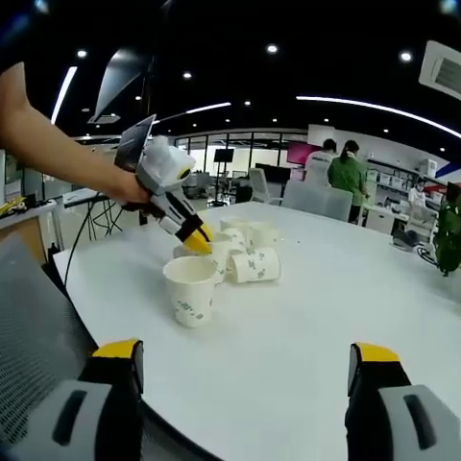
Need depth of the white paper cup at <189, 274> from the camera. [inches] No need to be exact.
approximately 11 in
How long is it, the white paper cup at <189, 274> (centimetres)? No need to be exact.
approximately 10 cm
